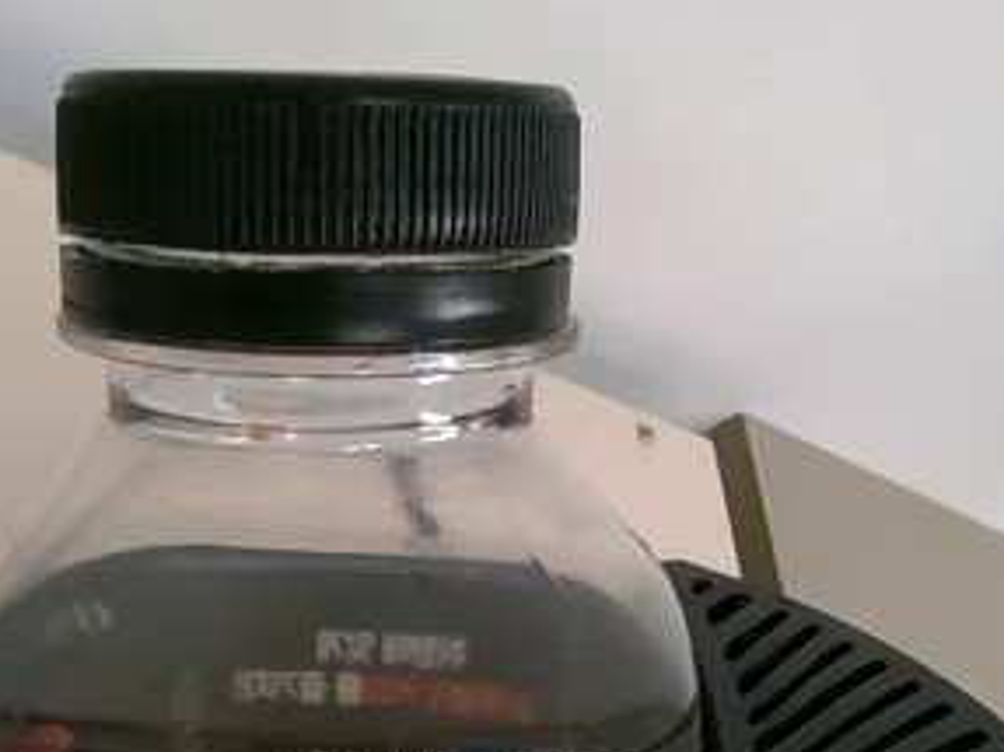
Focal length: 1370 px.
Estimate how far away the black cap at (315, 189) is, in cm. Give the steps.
Real size ≈ 1.7 cm
Edges: (313, 347), (318, 74)
Size in the image = √((318 - 313)² + (347 - 74)²) = 273 px
Depth = focal length · real size / size in the image = 1370 · 1.7 / 273 = 8.5 cm
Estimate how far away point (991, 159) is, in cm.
79.7
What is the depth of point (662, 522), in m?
0.936
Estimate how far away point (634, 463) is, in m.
0.934
